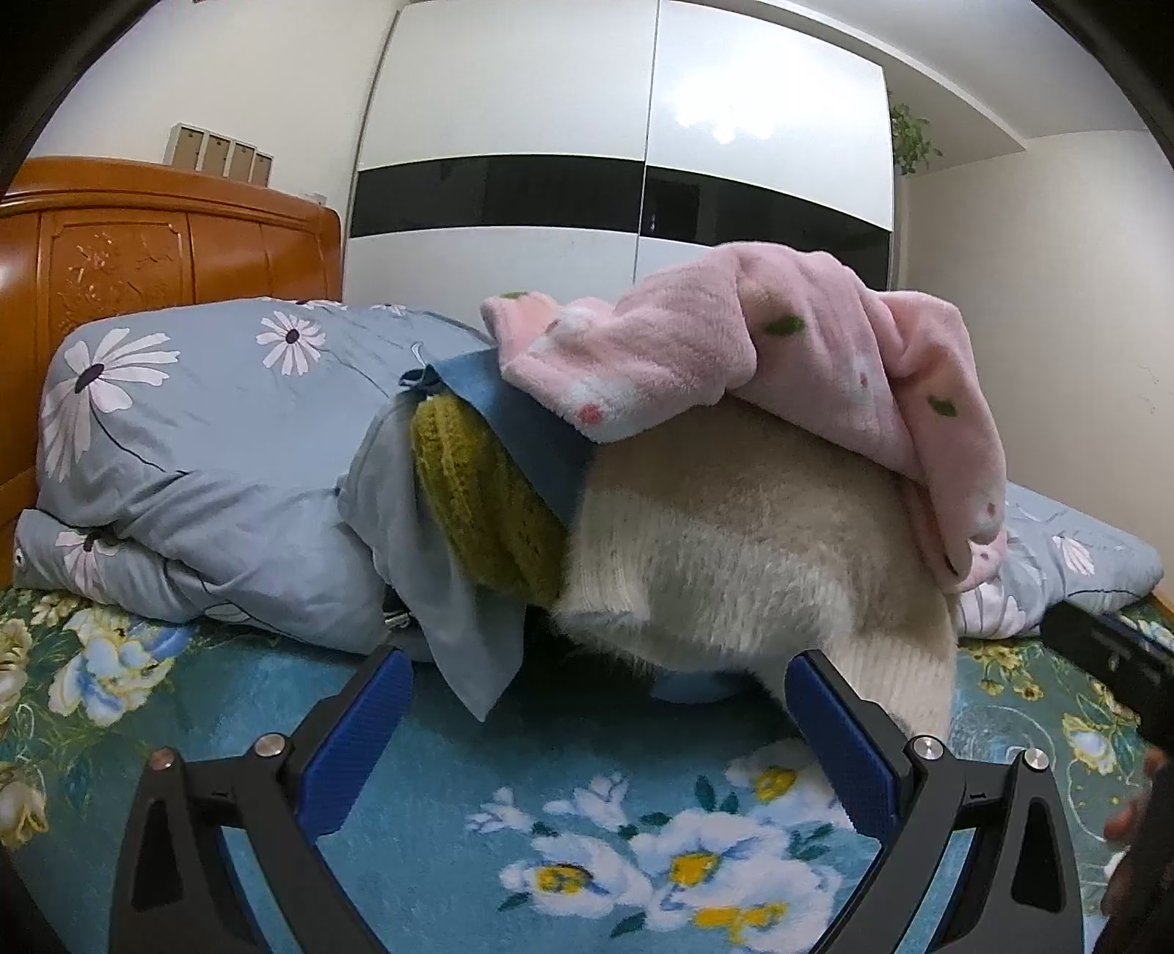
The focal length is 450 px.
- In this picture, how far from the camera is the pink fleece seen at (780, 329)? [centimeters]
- Maybe 18 cm.
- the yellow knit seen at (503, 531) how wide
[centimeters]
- About 4 cm across.
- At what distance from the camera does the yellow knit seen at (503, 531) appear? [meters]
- The depth is 0.19 m.
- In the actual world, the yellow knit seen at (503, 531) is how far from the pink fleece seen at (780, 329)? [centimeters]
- About 15 cm.
